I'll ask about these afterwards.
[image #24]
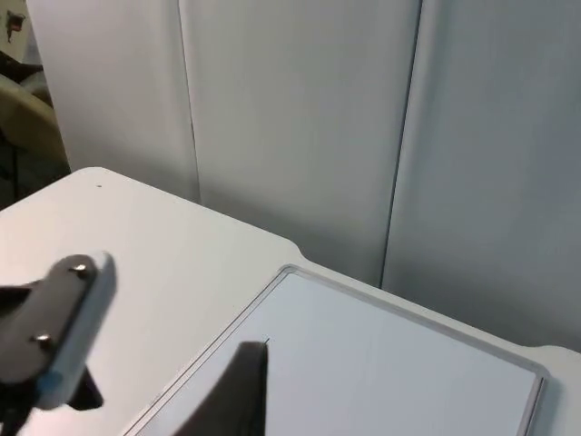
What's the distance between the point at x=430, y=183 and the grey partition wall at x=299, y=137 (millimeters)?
Straight line: 221 mm.
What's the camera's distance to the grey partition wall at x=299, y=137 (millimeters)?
It's roughly 871 mm from the lens.
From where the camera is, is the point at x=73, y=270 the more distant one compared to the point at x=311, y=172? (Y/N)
N.
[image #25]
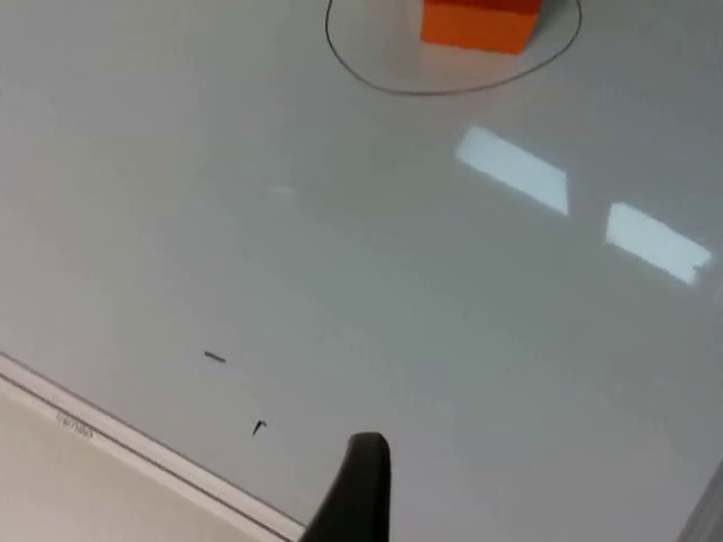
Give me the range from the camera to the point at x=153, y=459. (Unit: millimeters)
It's about 368 mm away.
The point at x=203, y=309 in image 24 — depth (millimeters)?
About 797 mm.
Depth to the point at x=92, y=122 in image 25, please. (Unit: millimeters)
Somewhere near 378 mm.
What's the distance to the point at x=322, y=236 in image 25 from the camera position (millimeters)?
I'd say 362 mm.
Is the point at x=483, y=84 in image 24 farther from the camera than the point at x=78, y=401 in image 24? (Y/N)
Y.
